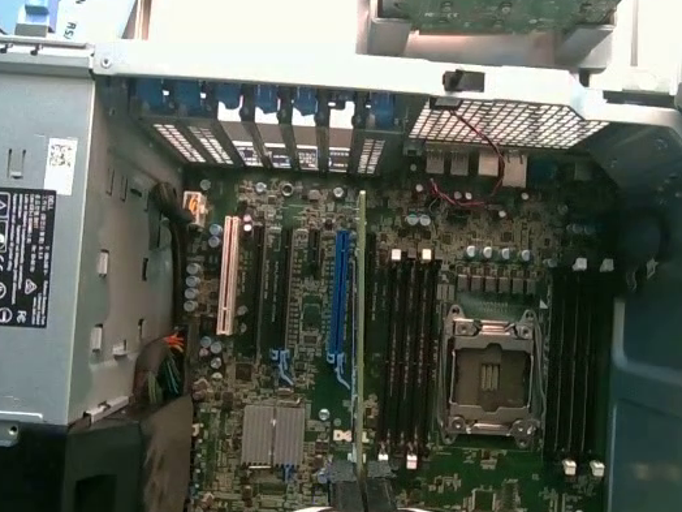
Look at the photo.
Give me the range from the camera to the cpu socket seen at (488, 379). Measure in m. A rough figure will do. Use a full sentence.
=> The cpu socket seen at (488, 379) is at a depth of 0.38 m.
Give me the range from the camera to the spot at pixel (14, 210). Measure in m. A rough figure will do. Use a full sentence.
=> The spot at pixel (14, 210) is at a depth of 0.24 m.
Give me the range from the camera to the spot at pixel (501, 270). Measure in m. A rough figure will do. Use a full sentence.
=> The spot at pixel (501, 270) is at a depth of 0.39 m.
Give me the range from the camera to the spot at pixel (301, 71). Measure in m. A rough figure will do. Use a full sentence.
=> The spot at pixel (301, 71) is at a depth of 0.24 m.
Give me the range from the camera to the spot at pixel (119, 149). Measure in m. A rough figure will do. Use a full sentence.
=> The spot at pixel (119, 149) is at a depth of 0.27 m.
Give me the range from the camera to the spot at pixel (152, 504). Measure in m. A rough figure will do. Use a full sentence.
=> The spot at pixel (152, 504) is at a depth of 0.28 m.
